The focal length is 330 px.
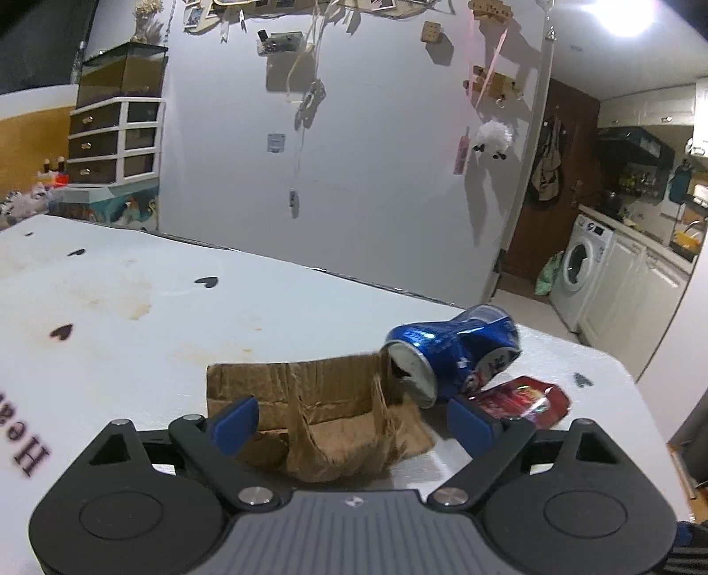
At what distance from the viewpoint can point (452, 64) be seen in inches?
23.85

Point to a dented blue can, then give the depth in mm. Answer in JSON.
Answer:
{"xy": [451, 349], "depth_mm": 202}

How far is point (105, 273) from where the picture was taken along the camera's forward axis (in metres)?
0.323

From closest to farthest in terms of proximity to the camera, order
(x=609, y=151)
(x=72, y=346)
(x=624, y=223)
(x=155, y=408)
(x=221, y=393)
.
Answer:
(x=221, y=393), (x=155, y=408), (x=72, y=346), (x=624, y=223), (x=609, y=151)

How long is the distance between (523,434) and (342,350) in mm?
202

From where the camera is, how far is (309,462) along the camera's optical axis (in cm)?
14.1

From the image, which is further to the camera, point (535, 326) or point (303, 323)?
point (535, 326)

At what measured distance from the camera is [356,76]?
681 millimetres

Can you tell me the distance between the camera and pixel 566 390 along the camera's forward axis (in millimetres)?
271

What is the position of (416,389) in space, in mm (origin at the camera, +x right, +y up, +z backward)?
(41, -43, -210)

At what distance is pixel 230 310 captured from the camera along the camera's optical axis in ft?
0.986

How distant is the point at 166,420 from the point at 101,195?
0.965m

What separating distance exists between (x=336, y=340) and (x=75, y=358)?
0.768 feet

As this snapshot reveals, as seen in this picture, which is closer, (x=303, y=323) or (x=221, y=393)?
(x=221, y=393)

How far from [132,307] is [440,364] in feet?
0.944

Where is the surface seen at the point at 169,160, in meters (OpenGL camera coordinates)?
(-0.639, 0.564, -0.914)

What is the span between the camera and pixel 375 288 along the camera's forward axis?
0.387 m

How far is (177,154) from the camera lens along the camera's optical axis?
2.944 ft
